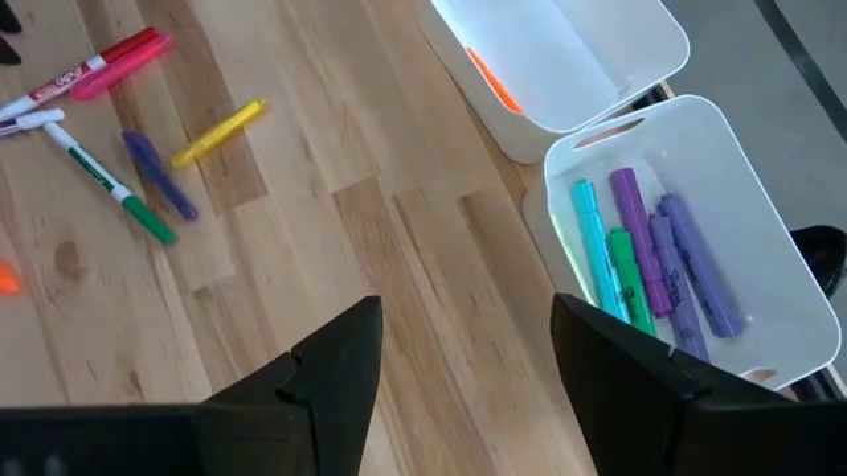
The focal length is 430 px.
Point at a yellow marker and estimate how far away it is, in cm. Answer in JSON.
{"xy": [228, 127], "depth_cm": 33.9}
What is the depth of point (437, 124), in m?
0.361
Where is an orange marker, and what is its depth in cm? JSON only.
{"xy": [9, 286], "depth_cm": 30.2}
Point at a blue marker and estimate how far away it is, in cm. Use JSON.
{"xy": [604, 273], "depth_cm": 32.6}
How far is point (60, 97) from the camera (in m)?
0.341
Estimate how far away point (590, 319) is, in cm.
8.8
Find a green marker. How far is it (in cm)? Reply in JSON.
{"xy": [130, 202], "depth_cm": 31.9}
